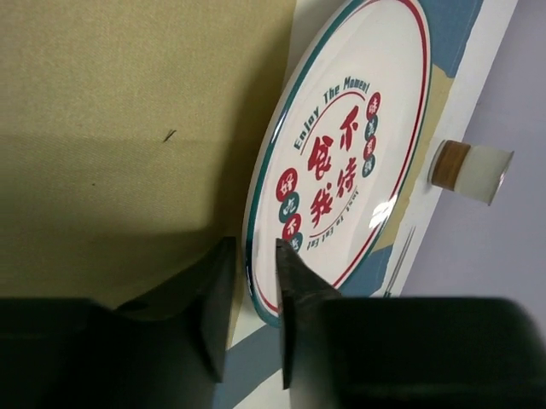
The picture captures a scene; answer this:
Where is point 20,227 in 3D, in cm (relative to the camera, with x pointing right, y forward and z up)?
(-6.5, 8.7, -0.5)

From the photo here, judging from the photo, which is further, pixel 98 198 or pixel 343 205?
pixel 343 205

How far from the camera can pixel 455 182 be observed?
17.79 inches

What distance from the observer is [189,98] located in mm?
113

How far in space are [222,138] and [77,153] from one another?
0.055 meters

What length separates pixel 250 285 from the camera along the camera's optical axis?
0.517 feet

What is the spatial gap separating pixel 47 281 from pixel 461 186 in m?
0.484

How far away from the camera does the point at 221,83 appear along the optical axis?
0.398 feet

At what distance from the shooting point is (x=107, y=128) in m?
0.096

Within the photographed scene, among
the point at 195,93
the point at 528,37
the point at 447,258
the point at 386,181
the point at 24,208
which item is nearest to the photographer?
the point at 24,208

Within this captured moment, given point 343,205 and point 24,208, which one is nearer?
point 24,208

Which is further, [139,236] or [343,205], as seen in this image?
[343,205]

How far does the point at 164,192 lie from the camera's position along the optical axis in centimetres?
12.0

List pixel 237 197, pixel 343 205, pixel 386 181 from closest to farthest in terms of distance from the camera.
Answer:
pixel 237 197 < pixel 343 205 < pixel 386 181

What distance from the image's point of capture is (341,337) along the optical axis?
0.037m

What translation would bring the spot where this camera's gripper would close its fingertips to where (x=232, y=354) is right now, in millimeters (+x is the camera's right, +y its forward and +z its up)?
(-15, 51, -72)

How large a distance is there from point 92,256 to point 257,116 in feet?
0.273

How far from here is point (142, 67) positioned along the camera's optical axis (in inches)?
3.81

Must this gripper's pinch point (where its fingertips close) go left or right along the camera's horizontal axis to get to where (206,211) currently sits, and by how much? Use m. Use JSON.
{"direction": "left", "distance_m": 0.020}

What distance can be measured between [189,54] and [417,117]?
0.225m

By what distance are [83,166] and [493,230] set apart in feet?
2.346

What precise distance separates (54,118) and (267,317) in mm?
142

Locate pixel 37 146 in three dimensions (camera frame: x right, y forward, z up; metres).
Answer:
(-0.058, 0.083, 0.015)

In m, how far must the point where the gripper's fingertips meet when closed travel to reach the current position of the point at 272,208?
0.025

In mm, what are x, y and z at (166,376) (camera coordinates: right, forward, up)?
(-19, 63, -32)

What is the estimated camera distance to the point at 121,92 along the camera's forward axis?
0.095 m

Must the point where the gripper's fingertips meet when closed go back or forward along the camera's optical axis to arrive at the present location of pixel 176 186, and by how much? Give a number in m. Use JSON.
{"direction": "back", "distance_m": 0.027}
